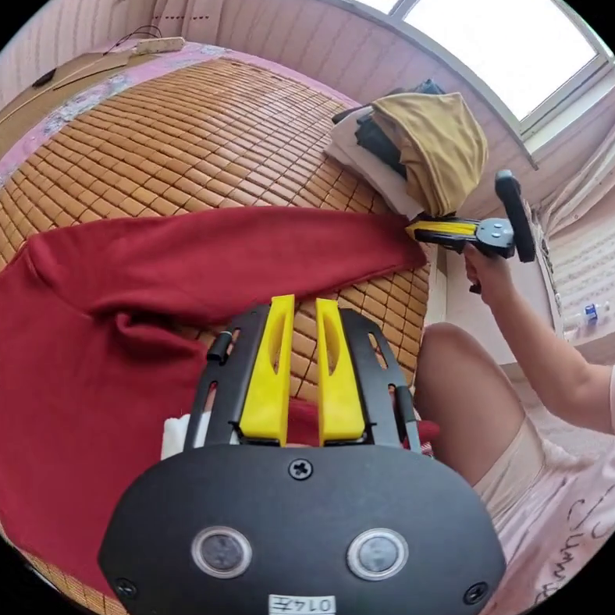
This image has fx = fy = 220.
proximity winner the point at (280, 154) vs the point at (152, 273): the point at (152, 273)
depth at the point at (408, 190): 32.3 cm
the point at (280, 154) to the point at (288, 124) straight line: 13.0 cm
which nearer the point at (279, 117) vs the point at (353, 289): the point at (353, 289)
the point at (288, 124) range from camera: 37.5 cm
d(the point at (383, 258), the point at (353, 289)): 8.3 cm
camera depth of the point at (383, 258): 33.4 cm
